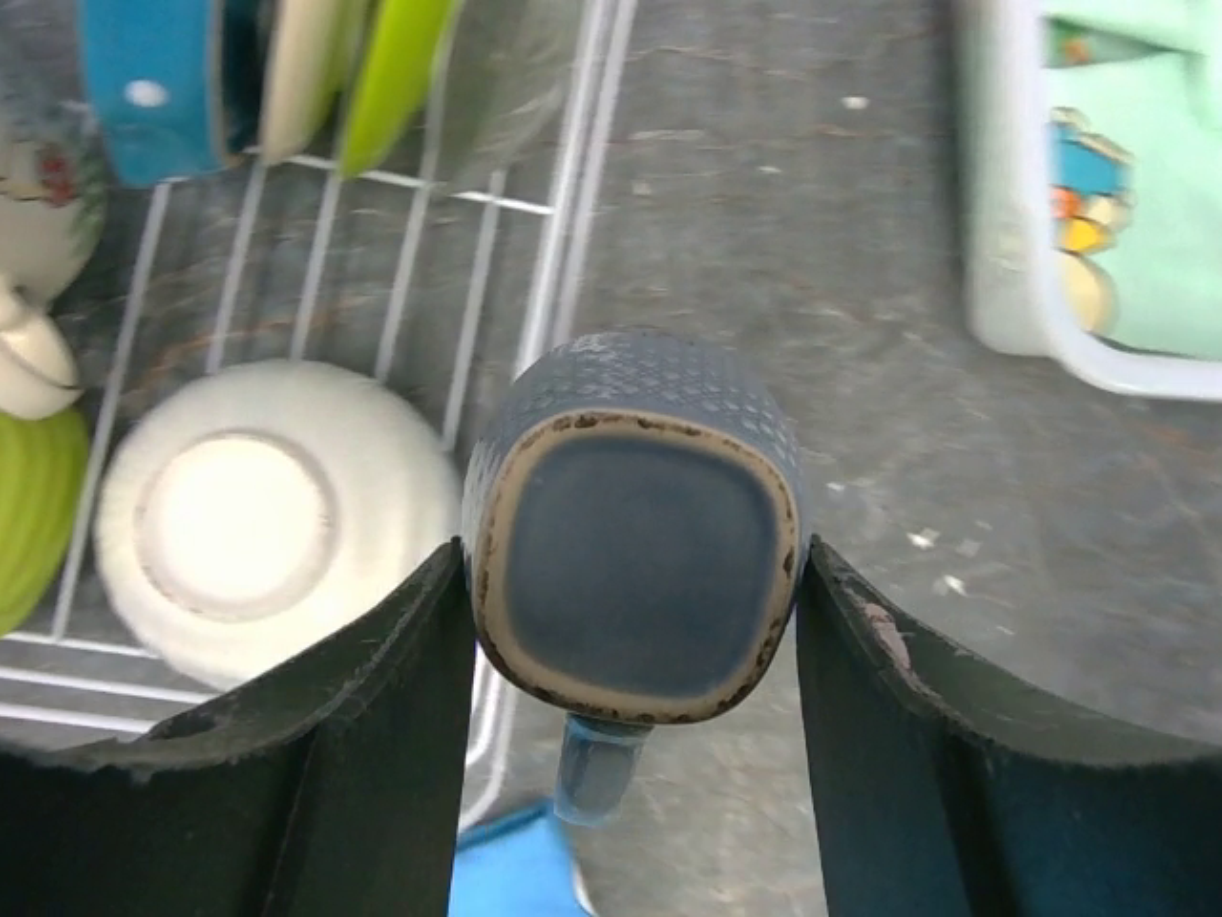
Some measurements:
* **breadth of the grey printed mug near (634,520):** 48 millimetres
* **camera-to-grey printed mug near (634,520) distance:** 115 millimetres
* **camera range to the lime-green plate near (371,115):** 244 millimetres
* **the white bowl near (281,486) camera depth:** 236 millimetres
